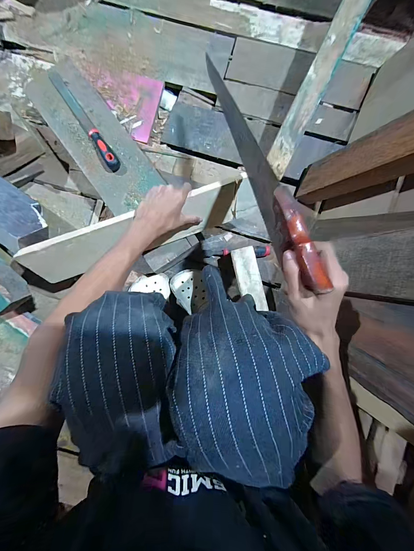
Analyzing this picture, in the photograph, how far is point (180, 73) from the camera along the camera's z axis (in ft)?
2.223

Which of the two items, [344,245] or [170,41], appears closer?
[344,245]

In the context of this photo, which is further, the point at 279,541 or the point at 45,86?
the point at 45,86

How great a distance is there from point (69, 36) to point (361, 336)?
105.5cm

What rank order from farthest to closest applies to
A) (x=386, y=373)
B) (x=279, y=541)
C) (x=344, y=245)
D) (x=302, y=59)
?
(x=302, y=59), (x=344, y=245), (x=386, y=373), (x=279, y=541)

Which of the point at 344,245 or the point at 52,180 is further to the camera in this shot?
the point at 52,180

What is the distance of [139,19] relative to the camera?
2.183 ft

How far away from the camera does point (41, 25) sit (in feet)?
2.204

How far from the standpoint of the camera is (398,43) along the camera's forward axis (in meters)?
0.659

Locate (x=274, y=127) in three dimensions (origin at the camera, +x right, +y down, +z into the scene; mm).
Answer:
(186, -408, 648)

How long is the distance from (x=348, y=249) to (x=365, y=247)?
3.4 cm

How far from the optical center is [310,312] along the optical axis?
0.286 m

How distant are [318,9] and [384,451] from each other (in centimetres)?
113.9

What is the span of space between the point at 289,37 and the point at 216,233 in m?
0.587

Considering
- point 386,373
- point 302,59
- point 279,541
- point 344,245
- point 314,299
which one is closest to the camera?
point 279,541

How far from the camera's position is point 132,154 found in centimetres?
56.2

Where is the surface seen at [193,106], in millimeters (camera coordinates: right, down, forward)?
(-38, -488, 678)

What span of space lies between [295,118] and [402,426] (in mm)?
609

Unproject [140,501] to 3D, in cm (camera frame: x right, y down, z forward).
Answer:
(-6.1, 20.9, 21.7)

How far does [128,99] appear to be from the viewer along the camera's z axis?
26.12 inches

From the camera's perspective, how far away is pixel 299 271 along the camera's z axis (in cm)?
28.6

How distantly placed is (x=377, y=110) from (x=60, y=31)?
35.17 inches

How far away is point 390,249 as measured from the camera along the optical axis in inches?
13.95
